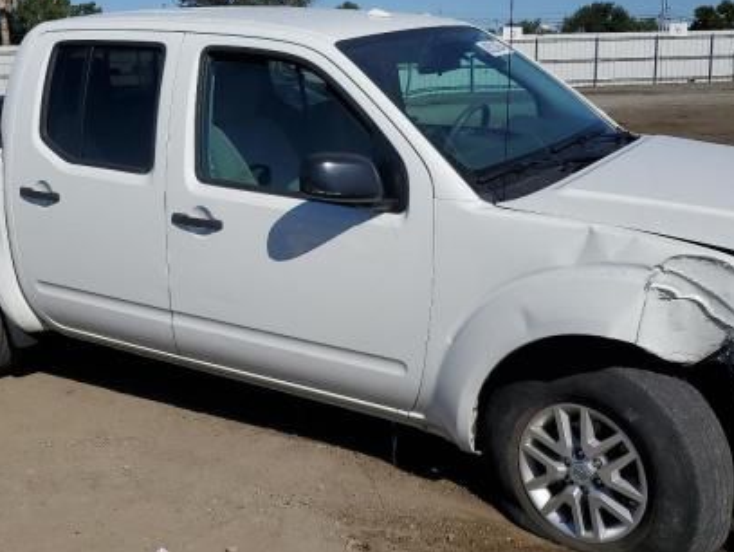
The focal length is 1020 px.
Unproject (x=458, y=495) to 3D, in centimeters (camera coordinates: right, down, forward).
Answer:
(38, 91, 422)

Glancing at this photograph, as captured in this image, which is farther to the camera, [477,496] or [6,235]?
[6,235]

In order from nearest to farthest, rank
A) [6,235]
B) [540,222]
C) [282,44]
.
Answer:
[540,222] < [282,44] < [6,235]

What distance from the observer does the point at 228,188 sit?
13.7 feet

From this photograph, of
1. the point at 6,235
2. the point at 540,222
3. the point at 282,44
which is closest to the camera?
the point at 540,222

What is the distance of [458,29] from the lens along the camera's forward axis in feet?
15.8

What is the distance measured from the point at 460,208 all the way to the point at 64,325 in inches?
92.1

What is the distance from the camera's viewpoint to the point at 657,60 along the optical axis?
117 ft

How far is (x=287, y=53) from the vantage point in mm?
4102

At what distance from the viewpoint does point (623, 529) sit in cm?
355

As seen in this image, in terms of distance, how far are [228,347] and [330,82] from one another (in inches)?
47.9

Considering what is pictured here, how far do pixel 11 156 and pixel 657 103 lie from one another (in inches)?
936

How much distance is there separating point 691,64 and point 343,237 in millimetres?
35222

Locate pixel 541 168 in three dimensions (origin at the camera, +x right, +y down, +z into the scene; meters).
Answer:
(0.69, -0.42, 4.00)

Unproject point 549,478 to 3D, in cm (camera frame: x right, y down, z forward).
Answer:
(67, 74, 370)

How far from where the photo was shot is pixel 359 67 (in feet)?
13.0

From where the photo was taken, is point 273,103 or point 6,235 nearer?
point 273,103

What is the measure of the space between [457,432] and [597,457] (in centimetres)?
54

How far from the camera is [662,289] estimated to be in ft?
10.6

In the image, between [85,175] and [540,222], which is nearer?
[540,222]

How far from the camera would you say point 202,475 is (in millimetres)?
4434

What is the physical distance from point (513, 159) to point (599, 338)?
927 millimetres

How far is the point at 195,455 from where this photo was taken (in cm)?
464
